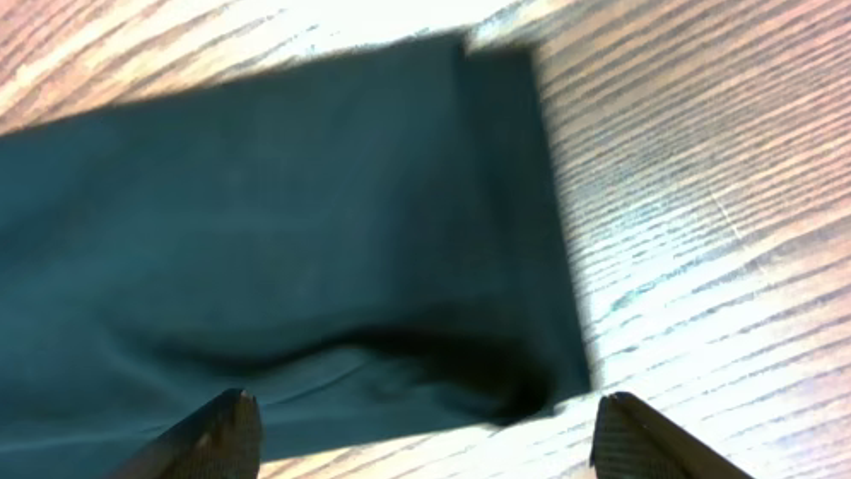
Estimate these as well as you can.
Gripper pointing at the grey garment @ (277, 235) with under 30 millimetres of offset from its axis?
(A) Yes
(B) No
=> B
